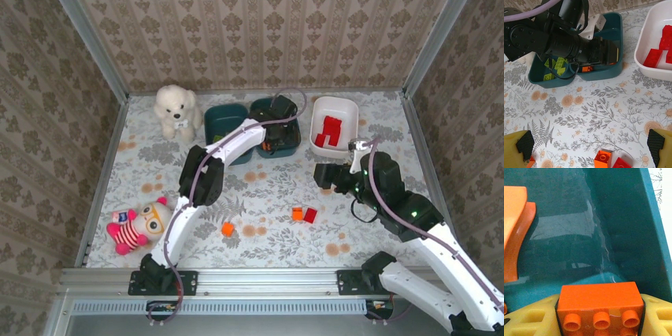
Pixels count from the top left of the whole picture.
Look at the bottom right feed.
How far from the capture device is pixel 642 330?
74 mm

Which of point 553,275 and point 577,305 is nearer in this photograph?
point 577,305

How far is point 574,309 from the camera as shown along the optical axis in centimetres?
7.3

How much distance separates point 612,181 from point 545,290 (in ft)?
0.340

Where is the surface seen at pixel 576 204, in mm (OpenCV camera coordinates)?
(-11, -43, 127)

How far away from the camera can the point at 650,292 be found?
3.68 inches

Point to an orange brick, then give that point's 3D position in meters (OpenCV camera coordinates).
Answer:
[600, 299], at (0.007, 0.027, 0.078)

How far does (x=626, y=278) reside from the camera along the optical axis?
4.70 inches

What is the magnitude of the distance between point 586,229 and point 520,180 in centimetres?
6.9

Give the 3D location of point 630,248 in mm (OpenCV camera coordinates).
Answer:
(32, -3, 101)

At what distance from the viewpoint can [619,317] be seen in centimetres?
7.6

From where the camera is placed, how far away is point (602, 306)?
7.4cm

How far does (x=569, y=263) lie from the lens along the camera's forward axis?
0.126 m

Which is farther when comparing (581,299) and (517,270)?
(517,270)

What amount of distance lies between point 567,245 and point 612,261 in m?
0.044

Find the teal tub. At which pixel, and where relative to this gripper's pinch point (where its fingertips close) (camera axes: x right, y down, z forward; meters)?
(635, 231), offset (0.023, -0.049, -0.003)

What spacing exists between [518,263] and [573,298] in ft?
0.209

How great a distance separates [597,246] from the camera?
130mm
